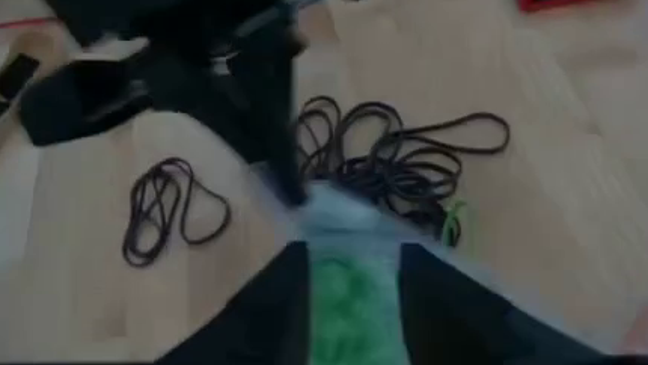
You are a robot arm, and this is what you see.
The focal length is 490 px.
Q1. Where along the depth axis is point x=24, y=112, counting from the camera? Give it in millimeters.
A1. 208 millimeters

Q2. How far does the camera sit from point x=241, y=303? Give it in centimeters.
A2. 7.4 centimeters

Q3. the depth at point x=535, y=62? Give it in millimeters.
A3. 321 millimeters

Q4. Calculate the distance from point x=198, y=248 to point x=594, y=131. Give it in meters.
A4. 0.248 meters

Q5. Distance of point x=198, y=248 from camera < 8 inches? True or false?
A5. False

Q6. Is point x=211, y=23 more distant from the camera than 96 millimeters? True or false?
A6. True

